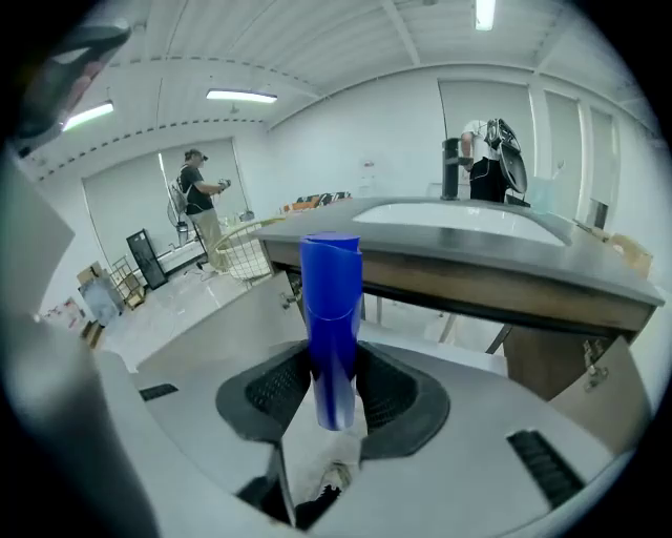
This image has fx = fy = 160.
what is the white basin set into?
The white basin is set into the grey countertop.
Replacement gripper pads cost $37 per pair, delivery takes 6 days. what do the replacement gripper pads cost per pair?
The replacement gripper pads cost $37 per pair.
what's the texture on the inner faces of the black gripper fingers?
Small bumps or a fine grid
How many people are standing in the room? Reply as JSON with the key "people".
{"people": 2}
What's the camera depth reading for the spot near <333, 306>? In inches, please.
roughly 3.5 inches
depth from camera for point <278, 156>
In inches, please.
roughly 140.3 inches
how far away is point <261, 312> from the camera in this shot
In inches, please.
roughly 12.8 inches
